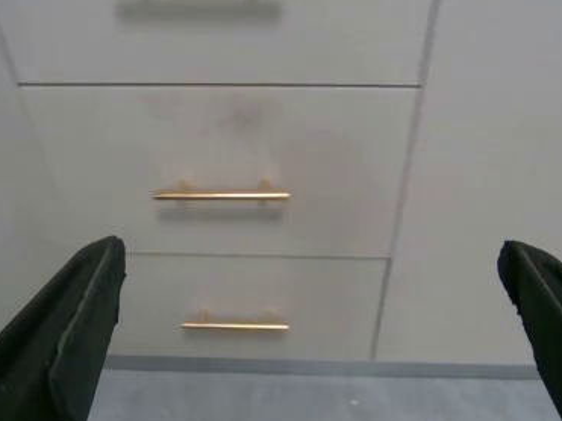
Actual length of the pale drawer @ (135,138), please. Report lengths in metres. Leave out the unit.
0.397
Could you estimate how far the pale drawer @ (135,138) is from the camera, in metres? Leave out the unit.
0.534
